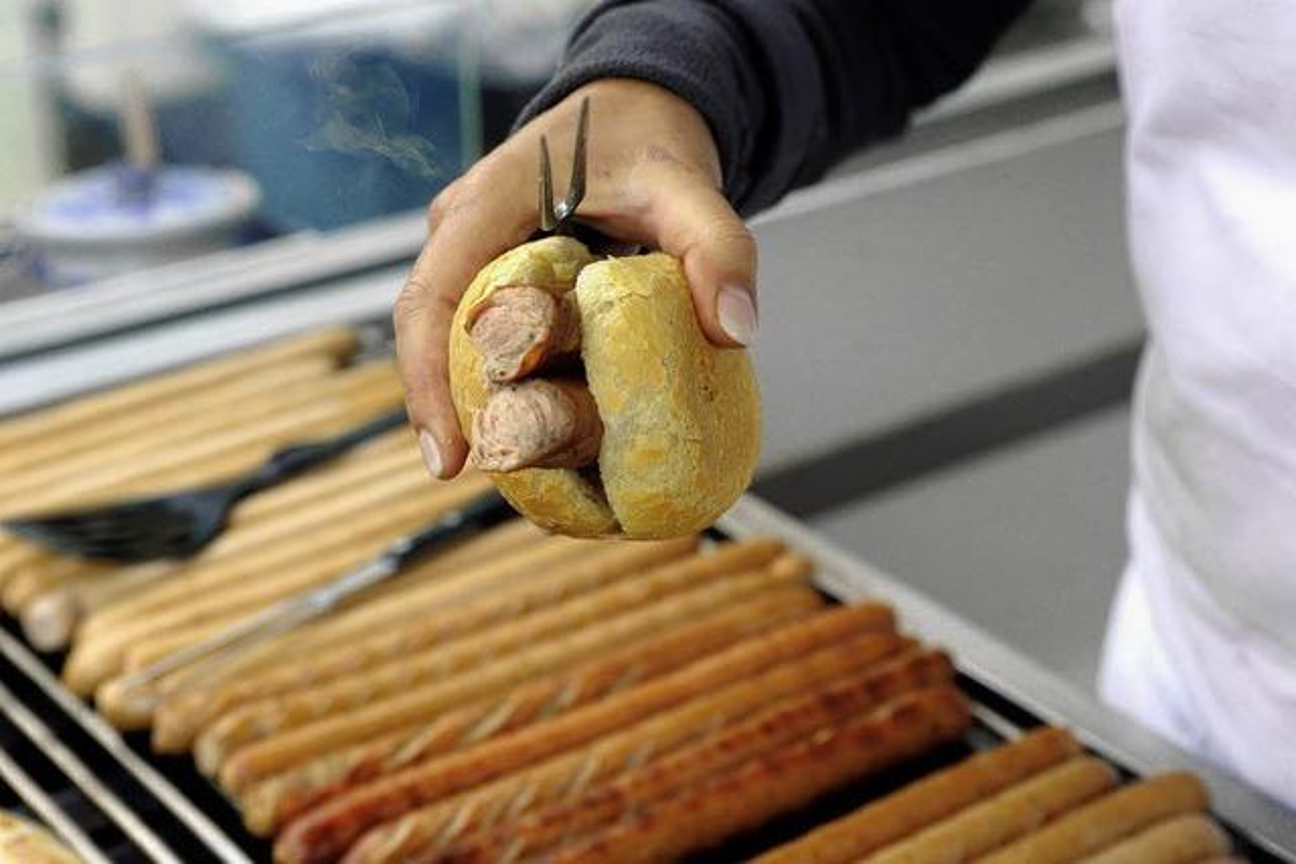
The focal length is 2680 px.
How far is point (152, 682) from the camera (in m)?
0.892
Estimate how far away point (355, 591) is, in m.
0.951
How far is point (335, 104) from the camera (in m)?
1.109
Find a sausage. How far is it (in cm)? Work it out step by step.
Location: (474, 680)
Endpoints: (223, 773), (802, 575)
Apparent size = √((802 − 223)² + (773 − 575)²) = 612 px
Physical size ≈ 20.0 cm
Distance from the camera = focal length × physical size ÷ apparent size = 2680 × 20.0 ÷ 612 = 87.6 cm
